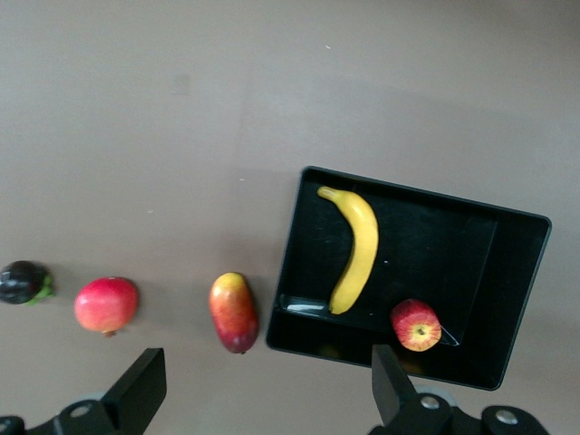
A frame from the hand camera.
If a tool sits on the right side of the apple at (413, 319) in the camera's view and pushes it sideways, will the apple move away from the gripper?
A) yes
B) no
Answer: B)
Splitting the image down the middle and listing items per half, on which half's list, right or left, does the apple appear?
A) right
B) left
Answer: A)
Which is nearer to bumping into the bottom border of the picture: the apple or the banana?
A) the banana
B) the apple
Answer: B)
